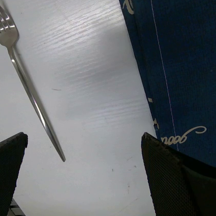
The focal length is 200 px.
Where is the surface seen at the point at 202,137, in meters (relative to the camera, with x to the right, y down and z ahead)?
(0.105, 0.033, 0.233)

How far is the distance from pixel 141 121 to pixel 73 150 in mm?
104

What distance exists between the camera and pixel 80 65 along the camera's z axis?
8.64 inches

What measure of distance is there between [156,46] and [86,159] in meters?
0.172

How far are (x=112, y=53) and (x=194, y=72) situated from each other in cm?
8.3

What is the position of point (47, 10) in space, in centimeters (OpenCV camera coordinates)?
(-6.0, -9.8, 19.8)

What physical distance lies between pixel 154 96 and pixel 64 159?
0.513 ft

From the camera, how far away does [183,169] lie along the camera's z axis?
0.279ft

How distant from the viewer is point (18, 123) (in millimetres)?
269

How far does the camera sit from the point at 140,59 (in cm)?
20.5

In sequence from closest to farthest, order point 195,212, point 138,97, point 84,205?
1. point 195,212
2. point 138,97
3. point 84,205

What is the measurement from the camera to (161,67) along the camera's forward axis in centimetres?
20.4

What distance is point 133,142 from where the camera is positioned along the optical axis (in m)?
0.254

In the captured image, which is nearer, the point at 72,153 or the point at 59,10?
the point at 59,10

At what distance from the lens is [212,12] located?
17.9 cm

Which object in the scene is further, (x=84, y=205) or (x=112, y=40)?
(x=84, y=205)

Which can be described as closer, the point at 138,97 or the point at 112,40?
the point at 112,40

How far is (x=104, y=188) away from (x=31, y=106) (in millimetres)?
161

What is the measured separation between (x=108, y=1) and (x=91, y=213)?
0.313 meters

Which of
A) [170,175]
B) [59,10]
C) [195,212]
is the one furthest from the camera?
[59,10]

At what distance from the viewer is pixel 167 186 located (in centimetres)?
9.9

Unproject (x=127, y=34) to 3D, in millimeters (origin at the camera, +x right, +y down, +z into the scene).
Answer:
(18, -71, 198)

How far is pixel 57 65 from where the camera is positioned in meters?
0.223
